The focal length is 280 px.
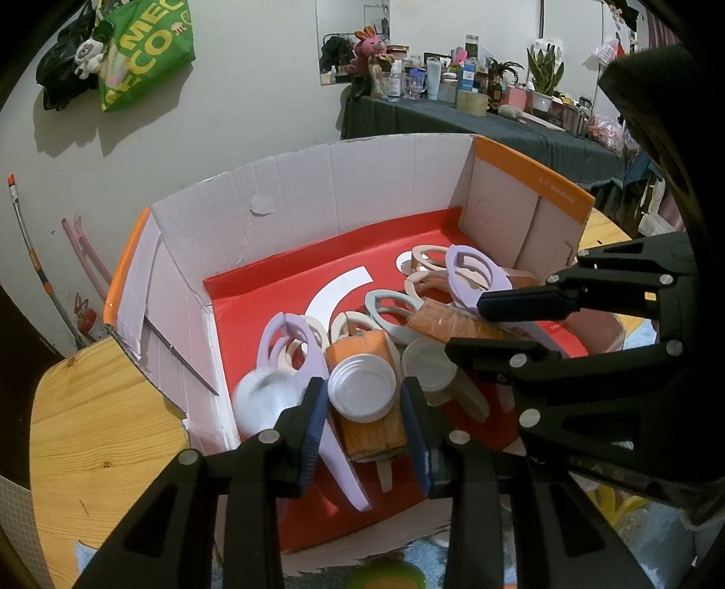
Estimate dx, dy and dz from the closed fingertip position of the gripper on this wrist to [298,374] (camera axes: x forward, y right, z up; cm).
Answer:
(0.3, -3.2, 0.5)

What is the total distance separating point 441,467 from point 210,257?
20.1 centimetres

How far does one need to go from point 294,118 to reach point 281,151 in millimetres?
138

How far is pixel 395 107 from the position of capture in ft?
2.036

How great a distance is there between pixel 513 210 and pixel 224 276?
0.811 ft

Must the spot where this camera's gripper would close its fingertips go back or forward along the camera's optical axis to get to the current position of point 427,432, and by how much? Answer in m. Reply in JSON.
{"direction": "back", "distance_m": 0.050}

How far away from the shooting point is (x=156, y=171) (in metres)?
0.680

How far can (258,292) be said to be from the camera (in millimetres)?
223

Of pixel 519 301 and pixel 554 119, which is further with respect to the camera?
pixel 554 119

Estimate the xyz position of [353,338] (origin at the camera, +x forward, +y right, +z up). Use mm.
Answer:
(155, -6, -13)

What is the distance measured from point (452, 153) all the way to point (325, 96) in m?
0.909

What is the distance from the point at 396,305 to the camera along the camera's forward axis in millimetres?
205

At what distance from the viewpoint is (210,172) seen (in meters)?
0.807

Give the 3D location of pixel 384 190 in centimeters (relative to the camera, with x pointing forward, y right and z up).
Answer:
(21.6, 1.7, 10.4)

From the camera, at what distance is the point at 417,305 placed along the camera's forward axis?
18.8cm

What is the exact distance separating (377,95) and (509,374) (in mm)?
977

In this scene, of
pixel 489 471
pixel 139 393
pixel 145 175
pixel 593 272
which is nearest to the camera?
pixel 489 471

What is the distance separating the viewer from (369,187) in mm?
208

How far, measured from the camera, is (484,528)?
0.142ft

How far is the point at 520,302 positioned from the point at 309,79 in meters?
1.053

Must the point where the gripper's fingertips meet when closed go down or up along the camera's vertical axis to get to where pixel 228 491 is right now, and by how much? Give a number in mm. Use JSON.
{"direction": "down", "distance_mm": 17}

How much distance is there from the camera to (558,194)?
153 mm

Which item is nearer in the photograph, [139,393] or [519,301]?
[519,301]

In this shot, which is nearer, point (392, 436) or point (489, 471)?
point (489, 471)

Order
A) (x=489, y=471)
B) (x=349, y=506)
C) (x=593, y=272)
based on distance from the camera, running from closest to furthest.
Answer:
(x=489, y=471) < (x=593, y=272) < (x=349, y=506)

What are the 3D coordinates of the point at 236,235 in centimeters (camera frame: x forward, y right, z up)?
(18.6, -9.4, 5.9)

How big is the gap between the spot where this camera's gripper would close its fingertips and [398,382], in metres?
0.018
